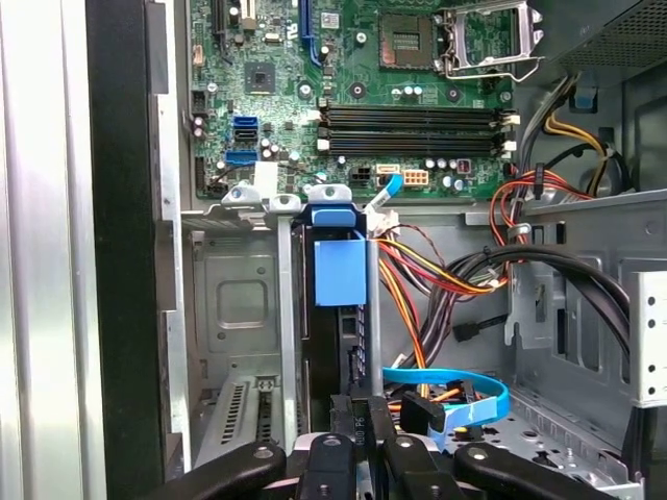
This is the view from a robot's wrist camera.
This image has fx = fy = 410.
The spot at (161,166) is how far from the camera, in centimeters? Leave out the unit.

14.6

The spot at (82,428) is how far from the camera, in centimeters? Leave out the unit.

30.4

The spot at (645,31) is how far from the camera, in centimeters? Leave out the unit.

25.8

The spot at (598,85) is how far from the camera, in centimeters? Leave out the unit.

34.6

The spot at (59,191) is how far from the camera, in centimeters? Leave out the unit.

29.8

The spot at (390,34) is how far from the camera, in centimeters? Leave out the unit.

31.3

